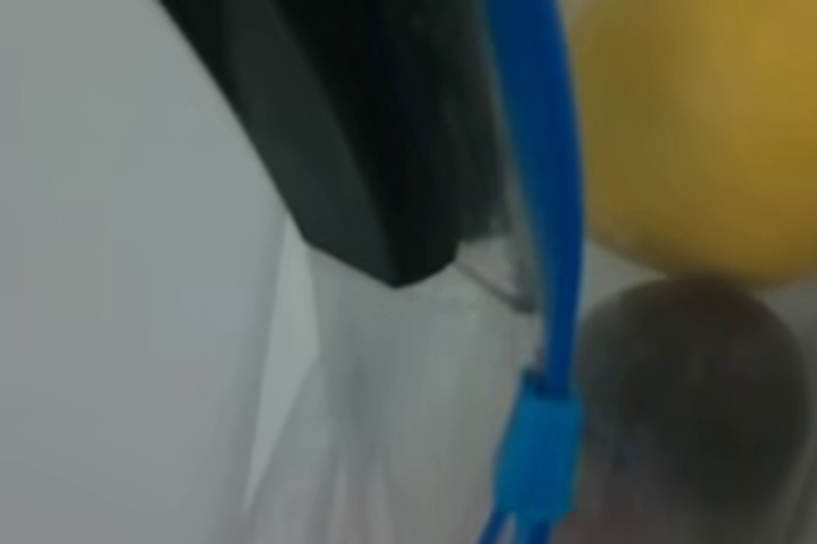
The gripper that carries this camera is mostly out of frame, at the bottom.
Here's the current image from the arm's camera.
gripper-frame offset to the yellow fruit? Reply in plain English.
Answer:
0.057 metres to the right, 0.006 metres up and 0.099 metres forward, gripper frame.
